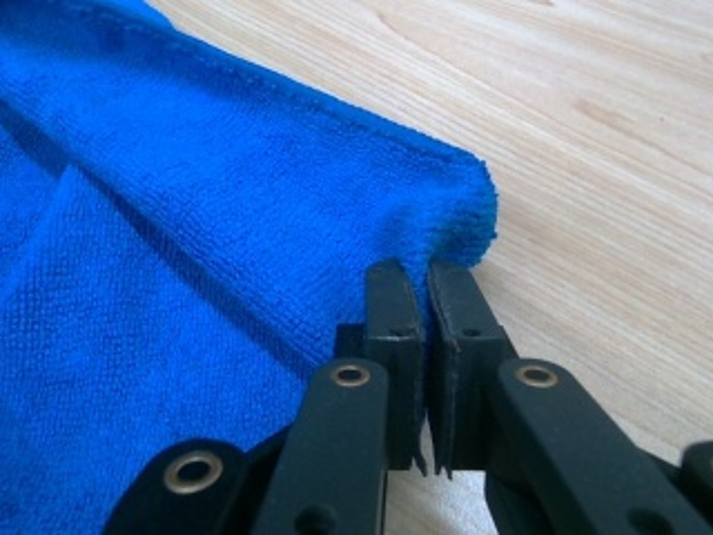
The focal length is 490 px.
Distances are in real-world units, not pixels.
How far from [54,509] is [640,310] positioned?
142mm

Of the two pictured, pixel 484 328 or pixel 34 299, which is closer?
pixel 484 328

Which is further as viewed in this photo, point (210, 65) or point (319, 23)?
point (319, 23)

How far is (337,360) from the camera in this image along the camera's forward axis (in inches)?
2.86

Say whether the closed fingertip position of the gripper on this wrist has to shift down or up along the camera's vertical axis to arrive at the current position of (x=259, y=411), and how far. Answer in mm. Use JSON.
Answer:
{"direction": "down", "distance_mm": 22}

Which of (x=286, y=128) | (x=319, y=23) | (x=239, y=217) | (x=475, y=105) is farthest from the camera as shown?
(x=319, y=23)

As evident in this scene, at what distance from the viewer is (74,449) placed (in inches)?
3.73

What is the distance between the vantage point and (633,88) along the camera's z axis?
177mm

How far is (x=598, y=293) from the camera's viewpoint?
134mm

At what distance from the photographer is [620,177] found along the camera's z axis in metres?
0.155

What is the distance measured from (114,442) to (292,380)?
0.036 m

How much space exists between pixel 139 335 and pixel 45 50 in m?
0.133

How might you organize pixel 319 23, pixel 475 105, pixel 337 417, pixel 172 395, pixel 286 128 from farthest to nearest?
1. pixel 319 23
2. pixel 475 105
3. pixel 286 128
4. pixel 172 395
5. pixel 337 417

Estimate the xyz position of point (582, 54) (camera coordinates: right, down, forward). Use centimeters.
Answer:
(8.9, -8.4, 18.7)

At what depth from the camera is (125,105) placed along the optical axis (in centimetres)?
16.4

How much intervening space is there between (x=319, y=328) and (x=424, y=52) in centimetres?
13.8

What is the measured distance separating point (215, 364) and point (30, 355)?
0.131 ft

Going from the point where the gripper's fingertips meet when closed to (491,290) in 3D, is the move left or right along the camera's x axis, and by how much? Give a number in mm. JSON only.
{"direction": "right", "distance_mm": 26}

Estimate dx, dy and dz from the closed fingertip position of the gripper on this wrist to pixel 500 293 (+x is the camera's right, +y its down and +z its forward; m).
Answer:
(0.028, 0.001, 0.023)

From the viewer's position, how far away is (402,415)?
7.6cm

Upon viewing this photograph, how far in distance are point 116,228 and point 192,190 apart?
25 millimetres

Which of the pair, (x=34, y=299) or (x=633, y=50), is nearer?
(x=34, y=299)

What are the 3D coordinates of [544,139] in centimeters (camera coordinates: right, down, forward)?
(6.5, -4.4, 16.5)

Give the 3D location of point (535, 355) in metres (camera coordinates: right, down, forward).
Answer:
(0.047, 0.023, 0.125)

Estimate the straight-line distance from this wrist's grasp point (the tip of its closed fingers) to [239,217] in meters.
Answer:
0.047

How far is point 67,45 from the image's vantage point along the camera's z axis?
0.594 feet

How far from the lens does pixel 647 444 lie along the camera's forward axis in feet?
0.370
